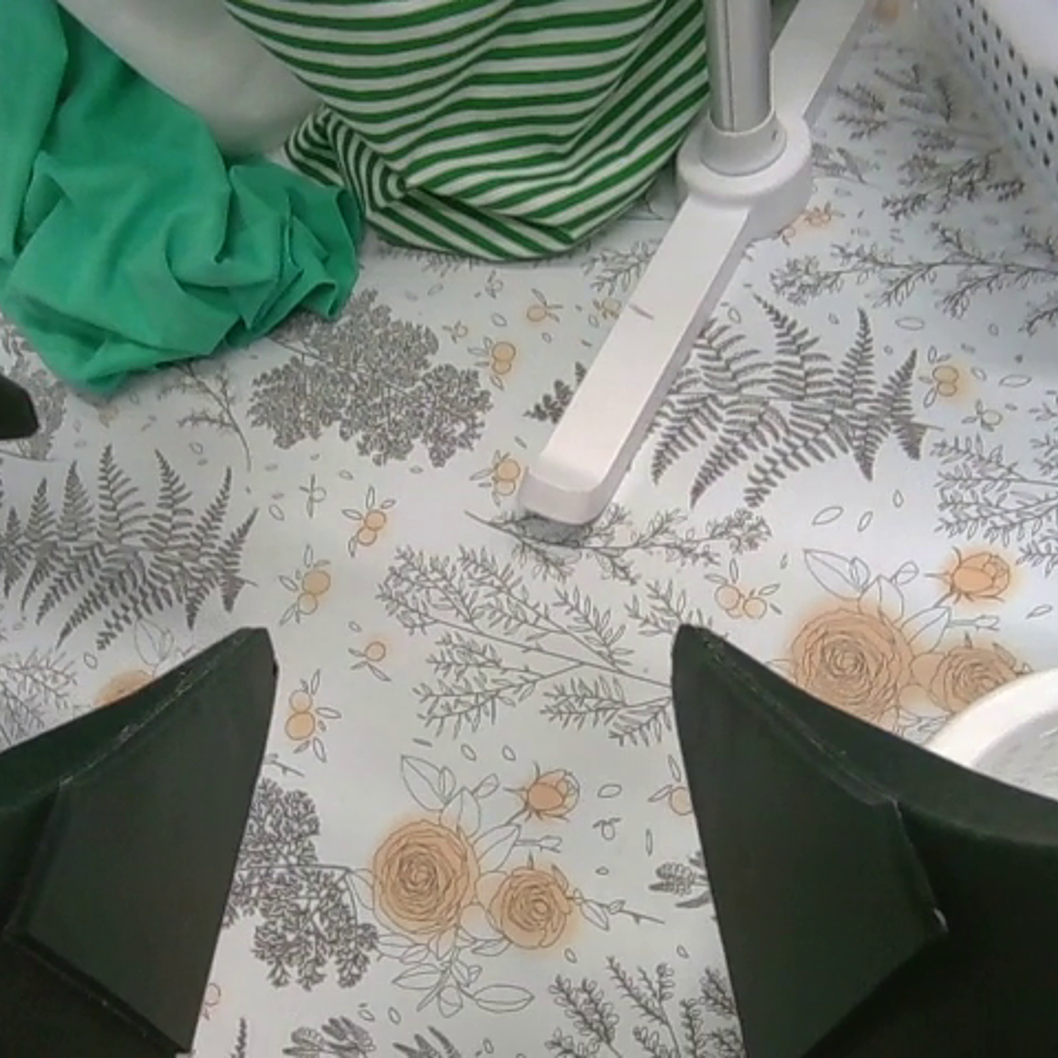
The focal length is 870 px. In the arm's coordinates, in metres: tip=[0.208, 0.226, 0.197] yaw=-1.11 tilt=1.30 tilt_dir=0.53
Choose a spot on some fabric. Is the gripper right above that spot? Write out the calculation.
Fabric: pixel (494, 131)
Spot straight below the gripper: (607, 792)
Gap right in the image ≈ -0.026 m
Gap up in the image ≈ 0.272 m
Image right, in the arm's axes = (cos(yaw), sin(yaw)) = (cos(-1.11), sin(-1.11)) = (0.445, -0.896)
Image up, in the arm's axes = (-sin(yaw), cos(yaw)) = (0.896, 0.445)
Move = gap right × image right + gap up × image up = -0.026 × (0.445, -0.896) + 0.272 × (0.896, 0.445) = (0.232, 0.144) m
New position = tip + move = (0.208, 0.226) + (0.232, 0.144) = (0.440, 0.370) m
Length of the move = √(0.232² + 0.144²) = 0.273 m
Lined up (within 0.02 m)? 0.273 ≥ 0.02, so no
